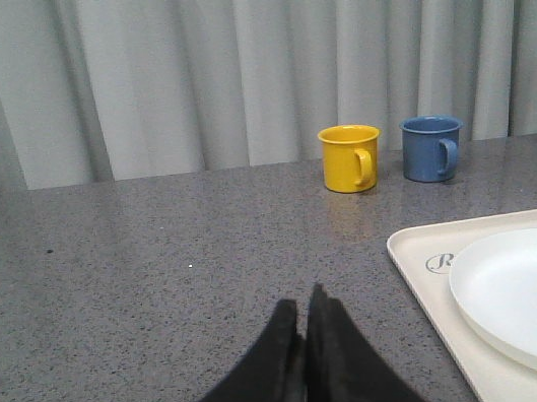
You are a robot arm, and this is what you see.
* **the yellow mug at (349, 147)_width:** 67 mm
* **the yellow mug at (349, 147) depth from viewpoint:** 595 mm
